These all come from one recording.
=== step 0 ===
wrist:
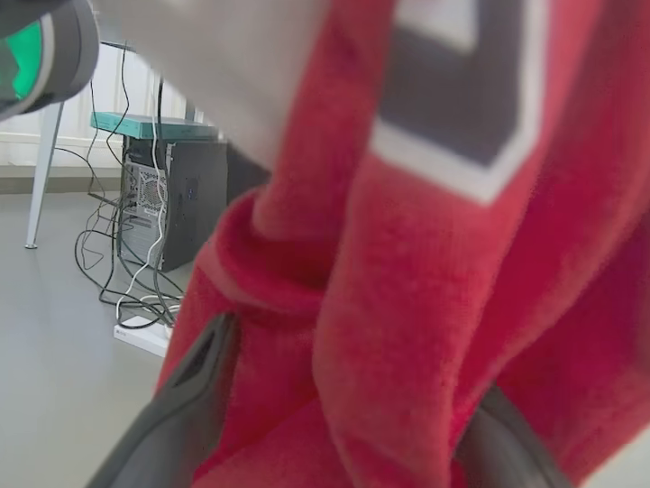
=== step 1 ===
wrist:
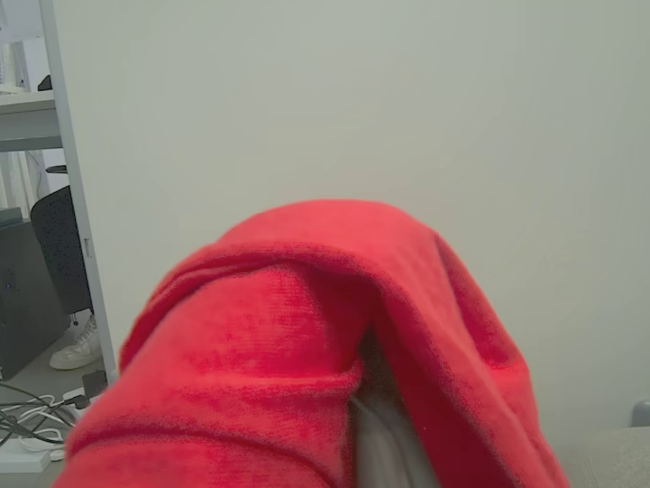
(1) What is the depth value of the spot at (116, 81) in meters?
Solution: Around 0.69 metres
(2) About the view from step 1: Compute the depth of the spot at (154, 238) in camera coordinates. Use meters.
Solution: Around 0.75 metres
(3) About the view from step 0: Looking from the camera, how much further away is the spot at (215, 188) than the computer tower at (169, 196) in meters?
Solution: Around 0.24 metres
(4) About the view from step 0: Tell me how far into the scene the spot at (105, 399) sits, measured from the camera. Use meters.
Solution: Around 0.85 metres
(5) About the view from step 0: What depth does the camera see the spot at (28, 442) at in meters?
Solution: Around 0.71 metres
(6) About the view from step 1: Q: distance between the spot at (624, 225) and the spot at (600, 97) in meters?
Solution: Around 0.18 metres
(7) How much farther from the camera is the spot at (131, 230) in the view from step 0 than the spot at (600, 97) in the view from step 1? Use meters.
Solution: 0.81 metres
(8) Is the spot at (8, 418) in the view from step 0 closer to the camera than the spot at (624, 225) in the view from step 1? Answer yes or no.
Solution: No
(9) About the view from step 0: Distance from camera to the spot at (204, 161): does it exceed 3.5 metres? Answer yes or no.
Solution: No
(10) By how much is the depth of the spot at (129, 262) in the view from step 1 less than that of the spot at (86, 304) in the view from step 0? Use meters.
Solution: 0.41 metres
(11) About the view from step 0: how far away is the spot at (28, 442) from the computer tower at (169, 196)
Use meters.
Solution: Around 0.83 metres
